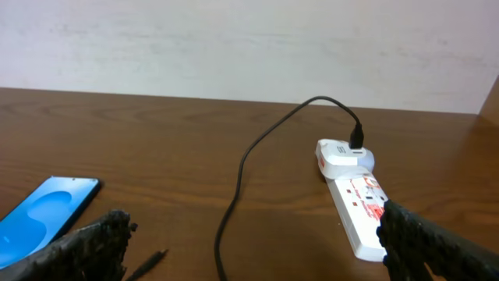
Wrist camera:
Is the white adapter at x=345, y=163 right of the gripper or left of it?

right

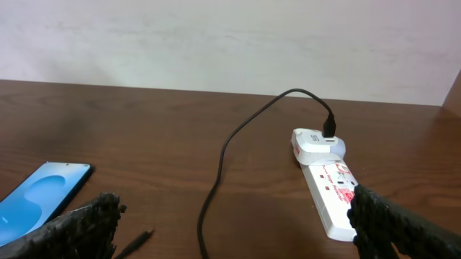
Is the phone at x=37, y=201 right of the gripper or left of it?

left

